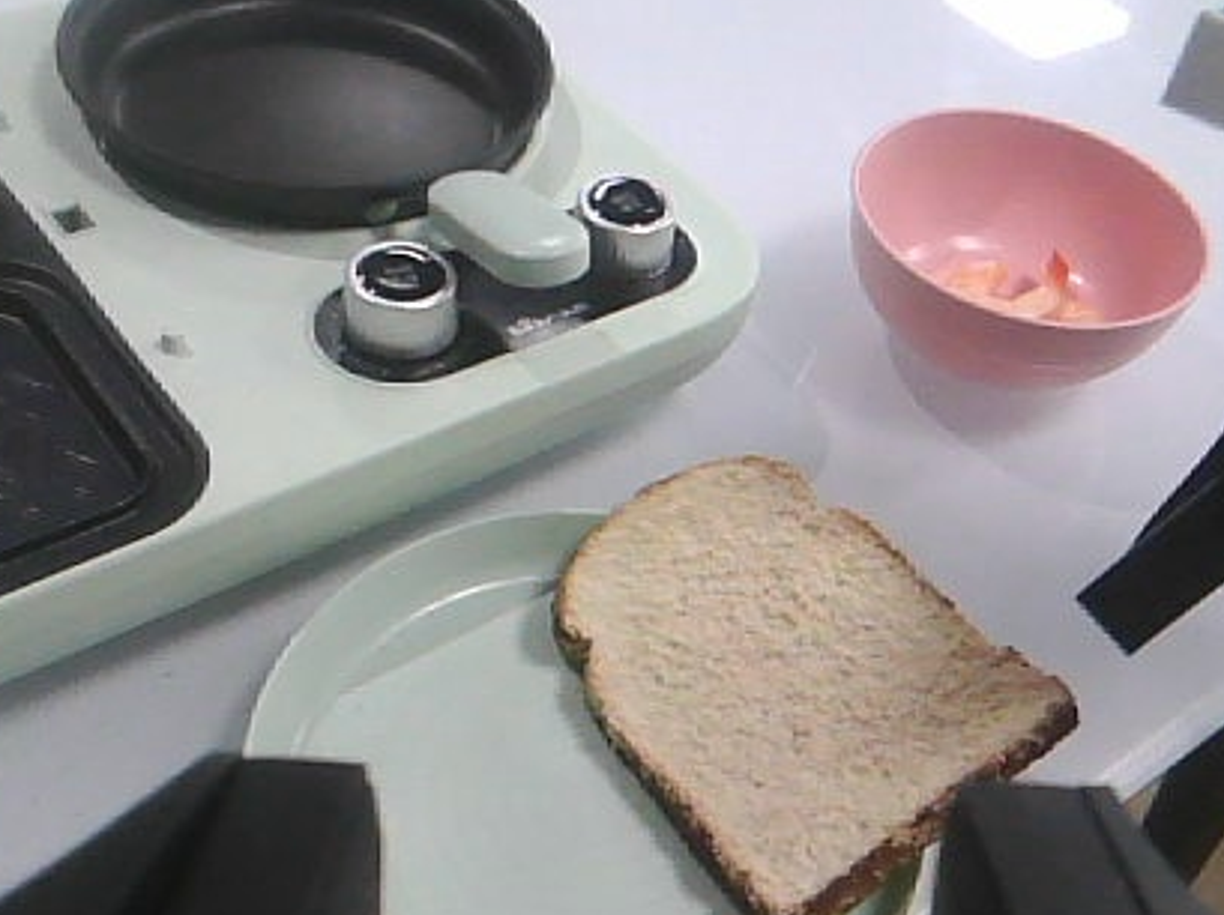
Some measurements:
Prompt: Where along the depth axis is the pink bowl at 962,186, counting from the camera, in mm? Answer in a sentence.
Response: From the viewpoint of this photo, the pink bowl at 962,186 is 595 millimetres away.

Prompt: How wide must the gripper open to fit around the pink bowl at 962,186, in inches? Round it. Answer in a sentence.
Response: The real width of the pink bowl at 962,186 is roughly 5 inches.

